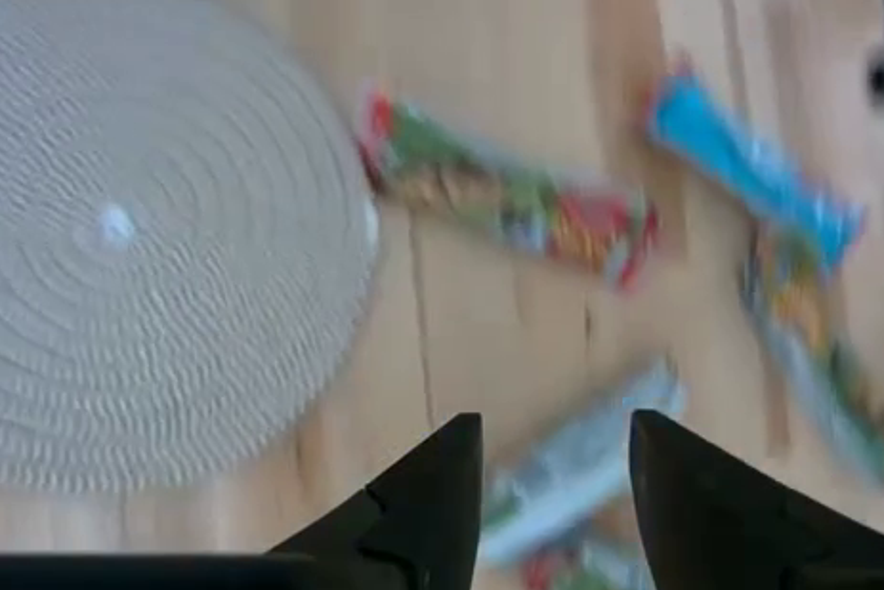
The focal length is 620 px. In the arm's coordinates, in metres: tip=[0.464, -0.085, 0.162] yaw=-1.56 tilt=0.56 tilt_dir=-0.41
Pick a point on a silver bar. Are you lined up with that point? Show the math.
Silver bar: at (579, 459)
Spot straight below the gripper: (439, 439)
Gap right in the image ≈ 0.055 m
Gap up in the image ≈ -0.009 m
Image right, in the arm's axes = (cos(yaw), sin(yaw)) = (cos(-1.56), sin(-1.56)) = (0.011, -1.000)
Image up, in the arm's axes = (-sin(yaw), cos(yaw)) = (1.000, 0.011)
Move = gap right * image right + gap up * image up = 0.055 * (0.011, -1.000) + (-0.009) * (1.000, 0.011) = (-0.008, -0.055) m
Goal = tip + move = (0.464, -0.085) + (-0.008, -0.055) = (0.456, -0.140) m
Length of the move = sqrt((-0.008)^2 + (-0.055)^2) = 0.056 m
Lined up (within 0.02 m)? 0.056 >= 0.02, so no
